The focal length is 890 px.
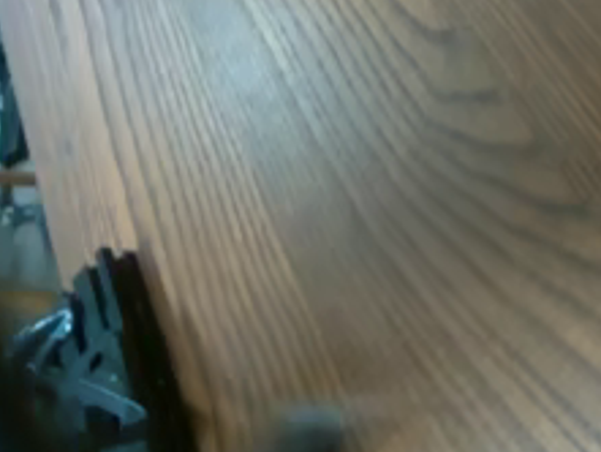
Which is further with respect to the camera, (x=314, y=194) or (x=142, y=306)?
(x=142, y=306)

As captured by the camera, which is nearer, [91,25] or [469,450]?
[469,450]

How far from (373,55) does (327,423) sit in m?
0.154

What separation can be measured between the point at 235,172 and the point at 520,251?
0.173 m

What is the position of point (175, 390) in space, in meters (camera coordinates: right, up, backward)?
(-0.053, -0.073, -0.434)

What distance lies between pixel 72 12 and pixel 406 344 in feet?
1.205

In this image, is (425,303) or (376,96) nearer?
(425,303)

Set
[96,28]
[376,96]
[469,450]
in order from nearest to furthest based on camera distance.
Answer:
[469,450] < [376,96] < [96,28]

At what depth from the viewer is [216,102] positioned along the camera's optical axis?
464 mm

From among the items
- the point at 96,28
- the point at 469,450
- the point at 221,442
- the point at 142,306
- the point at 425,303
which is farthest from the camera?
the point at 96,28

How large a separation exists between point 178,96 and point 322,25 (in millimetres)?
107

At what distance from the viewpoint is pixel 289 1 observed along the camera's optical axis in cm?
43.7

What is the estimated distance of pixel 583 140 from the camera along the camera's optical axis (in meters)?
0.297

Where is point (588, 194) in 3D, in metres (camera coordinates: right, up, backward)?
(0.098, 0.010, -0.292)

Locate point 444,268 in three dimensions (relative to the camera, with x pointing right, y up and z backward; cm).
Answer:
(5.4, -1.6, -33.4)

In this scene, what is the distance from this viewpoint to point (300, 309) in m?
0.388

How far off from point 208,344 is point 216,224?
0.184 feet

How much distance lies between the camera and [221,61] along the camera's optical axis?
468 mm

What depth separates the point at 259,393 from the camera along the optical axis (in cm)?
39.5

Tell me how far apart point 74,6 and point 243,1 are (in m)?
0.177

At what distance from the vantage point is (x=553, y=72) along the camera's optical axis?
313mm

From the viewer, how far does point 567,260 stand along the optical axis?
0.295 meters

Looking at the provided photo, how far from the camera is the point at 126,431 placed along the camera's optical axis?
413mm
